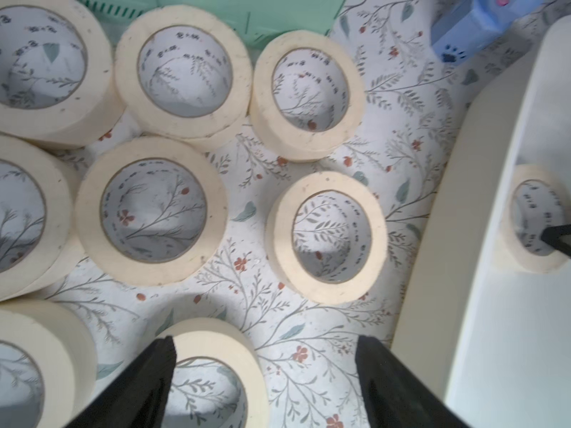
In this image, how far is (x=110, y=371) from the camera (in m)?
0.192

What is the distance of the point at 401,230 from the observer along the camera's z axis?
11.41 inches

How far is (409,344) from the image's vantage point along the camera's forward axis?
0.234 metres

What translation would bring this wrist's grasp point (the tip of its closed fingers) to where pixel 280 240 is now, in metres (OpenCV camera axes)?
(0.004, -0.029, 0.116)

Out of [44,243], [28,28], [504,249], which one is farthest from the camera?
[504,249]

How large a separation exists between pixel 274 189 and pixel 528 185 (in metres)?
0.304

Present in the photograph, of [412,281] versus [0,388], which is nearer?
[0,388]

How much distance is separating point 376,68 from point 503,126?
141mm

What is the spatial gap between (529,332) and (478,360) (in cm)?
8.2

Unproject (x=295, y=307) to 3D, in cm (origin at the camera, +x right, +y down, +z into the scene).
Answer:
(0.9, 8.9, 24.5)

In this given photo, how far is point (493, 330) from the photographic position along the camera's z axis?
1.016ft

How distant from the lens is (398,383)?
0.072 m

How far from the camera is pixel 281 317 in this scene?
240 mm

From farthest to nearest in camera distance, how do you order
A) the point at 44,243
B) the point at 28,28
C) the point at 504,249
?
the point at 504,249 > the point at 28,28 > the point at 44,243

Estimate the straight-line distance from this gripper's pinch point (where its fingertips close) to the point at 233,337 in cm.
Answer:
11.3

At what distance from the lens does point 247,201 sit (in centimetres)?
24.1

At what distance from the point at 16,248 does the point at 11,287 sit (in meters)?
0.049

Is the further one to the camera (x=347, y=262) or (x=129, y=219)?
(x=347, y=262)

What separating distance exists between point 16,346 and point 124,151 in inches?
5.80

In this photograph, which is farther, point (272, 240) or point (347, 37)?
point (347, 37)

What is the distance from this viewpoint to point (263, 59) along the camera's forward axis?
223mm

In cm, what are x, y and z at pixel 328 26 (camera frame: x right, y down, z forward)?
(4.0, -17.0, 23.7)

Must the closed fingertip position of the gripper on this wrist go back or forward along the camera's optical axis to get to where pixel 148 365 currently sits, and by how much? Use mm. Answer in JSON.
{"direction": "back", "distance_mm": 21}

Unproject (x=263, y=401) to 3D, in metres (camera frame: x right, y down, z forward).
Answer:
(-0.019, 0.141, 0.193)

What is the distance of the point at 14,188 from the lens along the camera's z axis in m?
0.181

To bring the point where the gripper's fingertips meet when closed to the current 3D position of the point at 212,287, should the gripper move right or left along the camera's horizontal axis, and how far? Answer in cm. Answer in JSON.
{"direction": "left", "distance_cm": 6.1}

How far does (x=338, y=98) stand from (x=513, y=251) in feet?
0.800
